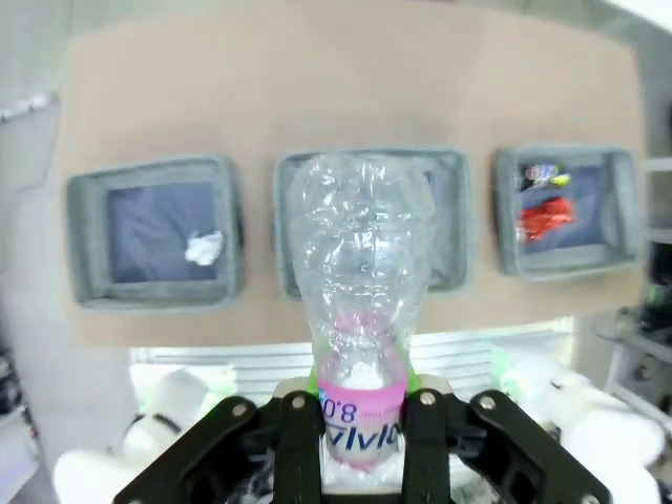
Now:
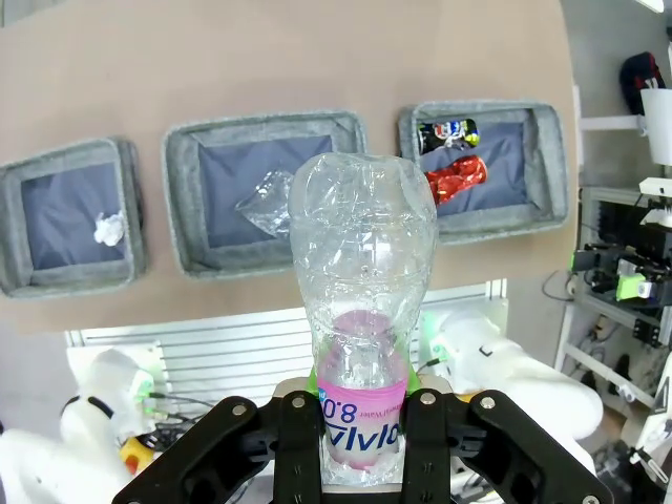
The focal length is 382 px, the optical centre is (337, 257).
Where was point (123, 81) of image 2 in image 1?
[224, 100]
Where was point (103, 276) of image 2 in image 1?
[191, 295]
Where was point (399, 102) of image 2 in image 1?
[496, 143]
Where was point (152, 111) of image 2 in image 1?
[255, 134]
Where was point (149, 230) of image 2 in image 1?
[247, 253]
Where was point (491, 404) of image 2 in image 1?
on the gripper
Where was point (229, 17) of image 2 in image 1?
[334, 47]
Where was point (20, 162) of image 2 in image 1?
[109, 170]
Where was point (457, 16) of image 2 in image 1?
[542, 60]
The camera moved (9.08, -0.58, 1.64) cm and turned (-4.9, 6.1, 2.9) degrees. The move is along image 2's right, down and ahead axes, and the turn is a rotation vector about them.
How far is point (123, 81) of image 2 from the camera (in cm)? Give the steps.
Match in image 1: (224, 100)
Lens distortion: too large to triangulate
Estimated depth ≈ 49.9 cm
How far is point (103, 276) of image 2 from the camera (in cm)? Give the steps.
Match in image 1: (191, 295)
Lens distortion: too large to triangulate
Estimated depth ≈ 55.4 cm
